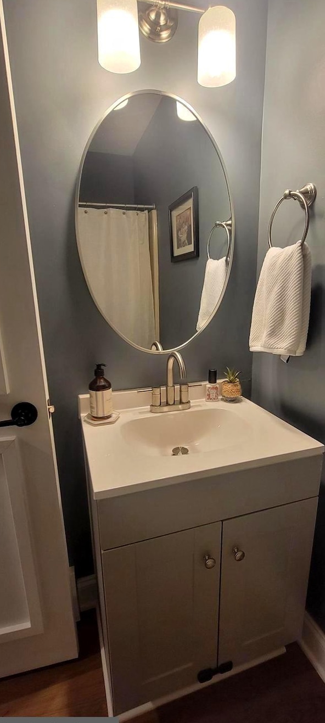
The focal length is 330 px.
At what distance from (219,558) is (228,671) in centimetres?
53

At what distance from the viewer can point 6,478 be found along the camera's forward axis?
36.5 inches

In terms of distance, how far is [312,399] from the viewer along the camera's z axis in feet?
3.55

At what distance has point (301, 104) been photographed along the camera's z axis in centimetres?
103

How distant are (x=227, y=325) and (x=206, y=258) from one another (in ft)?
0.89

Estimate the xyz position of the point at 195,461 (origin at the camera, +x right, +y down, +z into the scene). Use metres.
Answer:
(0.08, 0.25, 0.83)

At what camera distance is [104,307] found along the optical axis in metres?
1.16

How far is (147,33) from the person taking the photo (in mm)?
1058

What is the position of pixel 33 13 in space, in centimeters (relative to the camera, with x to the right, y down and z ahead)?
(-36, -98, 96)

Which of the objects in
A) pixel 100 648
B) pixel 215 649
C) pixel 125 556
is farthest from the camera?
pixel 100 648

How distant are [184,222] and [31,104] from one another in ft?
1.85

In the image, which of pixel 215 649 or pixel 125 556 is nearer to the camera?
pixel 125 556

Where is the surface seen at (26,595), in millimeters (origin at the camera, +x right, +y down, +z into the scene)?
(-420, 722, 1022)

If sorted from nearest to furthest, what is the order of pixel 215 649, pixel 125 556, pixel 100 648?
pixel 125 556 < pixel 215 649 < pixel 100 648

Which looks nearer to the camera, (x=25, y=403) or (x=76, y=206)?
(x=25, y=403)

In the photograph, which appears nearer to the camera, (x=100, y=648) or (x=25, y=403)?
(x=25, y=403)

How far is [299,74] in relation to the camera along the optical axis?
103 centimetres

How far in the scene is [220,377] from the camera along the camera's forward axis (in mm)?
1373

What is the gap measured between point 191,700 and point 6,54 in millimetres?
1818

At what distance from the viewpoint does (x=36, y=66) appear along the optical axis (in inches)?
38.8

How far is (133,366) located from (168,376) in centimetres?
14

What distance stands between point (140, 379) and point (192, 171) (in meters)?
0.76

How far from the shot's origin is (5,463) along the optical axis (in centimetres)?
91
